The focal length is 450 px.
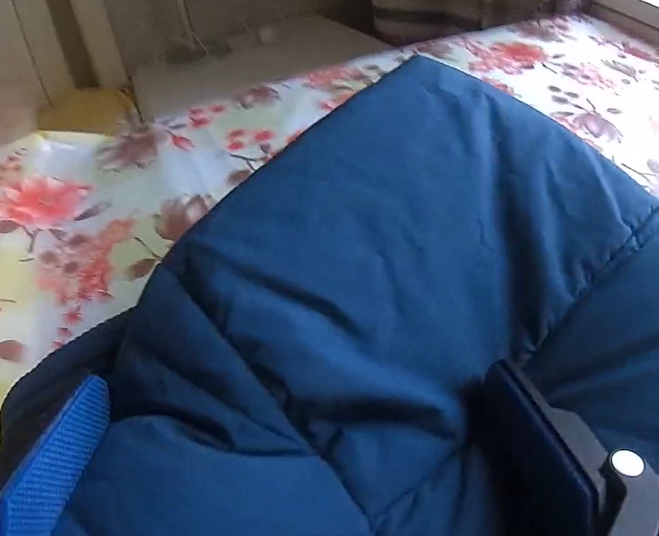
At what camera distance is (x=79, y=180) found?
1.045ft

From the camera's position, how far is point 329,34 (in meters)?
0.94

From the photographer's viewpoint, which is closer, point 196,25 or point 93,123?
point 93,123

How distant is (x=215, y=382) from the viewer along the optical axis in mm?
98

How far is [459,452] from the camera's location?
0.10 metres

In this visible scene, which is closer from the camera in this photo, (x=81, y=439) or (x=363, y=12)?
(x=81, y=439)

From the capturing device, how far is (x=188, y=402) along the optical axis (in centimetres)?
9.5

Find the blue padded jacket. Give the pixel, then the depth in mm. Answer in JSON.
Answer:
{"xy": [406, 278], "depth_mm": 120}

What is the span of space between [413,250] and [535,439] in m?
0.06

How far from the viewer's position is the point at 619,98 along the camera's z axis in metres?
0.35

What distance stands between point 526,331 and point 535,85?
34.0 cm

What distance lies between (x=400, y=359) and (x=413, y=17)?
0.94m

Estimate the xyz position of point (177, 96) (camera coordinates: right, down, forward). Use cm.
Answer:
(-28.7, -32.5, 78.3)

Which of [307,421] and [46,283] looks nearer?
[307,421]

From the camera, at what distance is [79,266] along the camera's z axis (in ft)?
0.82

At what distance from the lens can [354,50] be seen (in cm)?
85.3

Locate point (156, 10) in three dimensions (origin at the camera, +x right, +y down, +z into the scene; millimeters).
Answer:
(-396, -602, 879)

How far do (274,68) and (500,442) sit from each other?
33.49 inches
